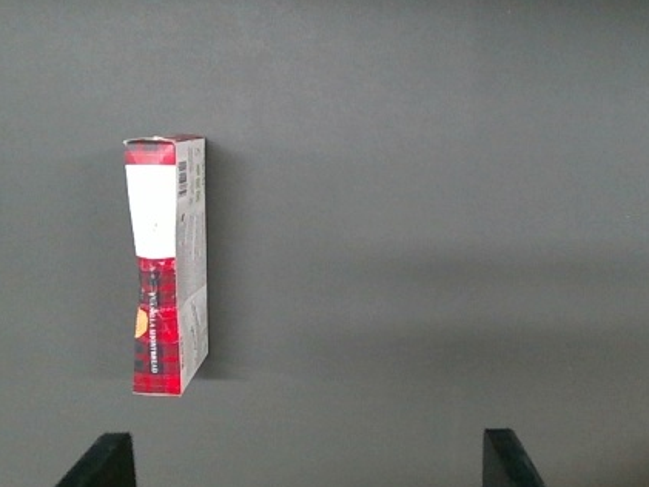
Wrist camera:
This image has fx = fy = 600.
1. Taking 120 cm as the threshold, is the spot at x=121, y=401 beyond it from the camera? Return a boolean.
False
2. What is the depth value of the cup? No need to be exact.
No cup in view
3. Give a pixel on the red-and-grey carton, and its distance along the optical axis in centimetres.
x=167, y=264, 45 cm
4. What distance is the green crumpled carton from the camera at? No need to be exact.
Green crumpled carton not found
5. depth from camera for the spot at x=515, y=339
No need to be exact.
55 cm
